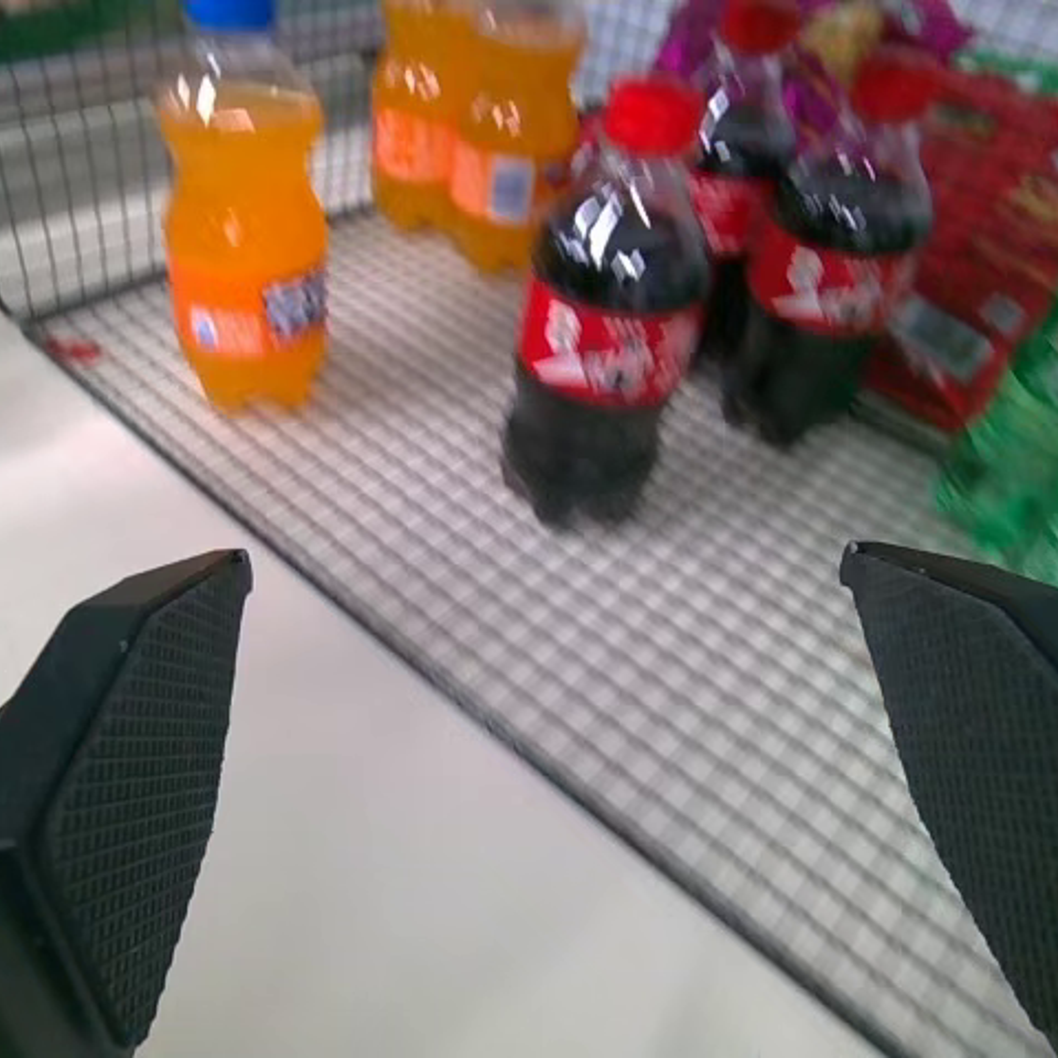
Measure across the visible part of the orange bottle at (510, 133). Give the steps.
Physical size ≈ 5.7 cm
Endpoints: (459, 127), (575, 142)
Apparent size = √((575 - 459)² + (142 - 127)²) = 117 px
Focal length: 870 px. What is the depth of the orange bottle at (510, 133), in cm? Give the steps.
Distance = focal length · physical size / apparent size = 870 · 5.7 / 117 = 42.4 cm
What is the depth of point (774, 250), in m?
0.330
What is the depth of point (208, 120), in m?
0.288
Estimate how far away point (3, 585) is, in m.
0.290
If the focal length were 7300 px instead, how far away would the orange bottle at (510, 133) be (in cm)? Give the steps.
Distance = focal length · physical size / apparent size = 7300 · 5.7 / 117 = 355.6 cm
